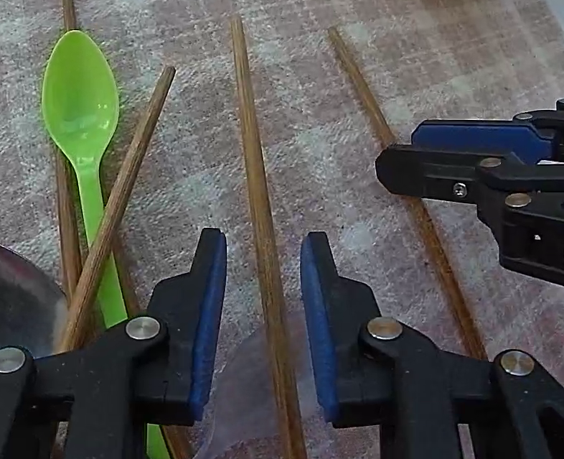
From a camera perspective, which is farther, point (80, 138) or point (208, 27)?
point (208, 27)

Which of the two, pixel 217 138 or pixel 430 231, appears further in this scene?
pixel 430 231

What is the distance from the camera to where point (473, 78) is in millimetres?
205

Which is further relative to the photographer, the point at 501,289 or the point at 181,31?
the point at 501,289

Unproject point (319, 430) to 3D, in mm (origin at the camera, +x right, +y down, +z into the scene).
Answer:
(14, 72, 146)

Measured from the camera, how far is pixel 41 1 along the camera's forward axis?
13.0cm

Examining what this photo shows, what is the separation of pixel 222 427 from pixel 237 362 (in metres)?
0.023

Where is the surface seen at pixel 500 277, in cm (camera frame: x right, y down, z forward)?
(10.0, 2.6, 18.7)

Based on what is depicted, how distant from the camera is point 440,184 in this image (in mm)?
138

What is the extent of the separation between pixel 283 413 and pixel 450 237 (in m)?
0.099

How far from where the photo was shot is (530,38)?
238 millimetres

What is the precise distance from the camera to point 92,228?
0.118 metres

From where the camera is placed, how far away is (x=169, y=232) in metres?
0.138

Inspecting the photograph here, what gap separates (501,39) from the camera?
224mm

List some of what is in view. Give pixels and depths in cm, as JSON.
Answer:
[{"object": "green plastic spoon", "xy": [83, 116], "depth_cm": 12.1}]

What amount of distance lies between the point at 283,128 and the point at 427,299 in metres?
0.089

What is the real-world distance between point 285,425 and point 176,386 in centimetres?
7.7

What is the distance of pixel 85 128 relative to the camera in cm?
12.1
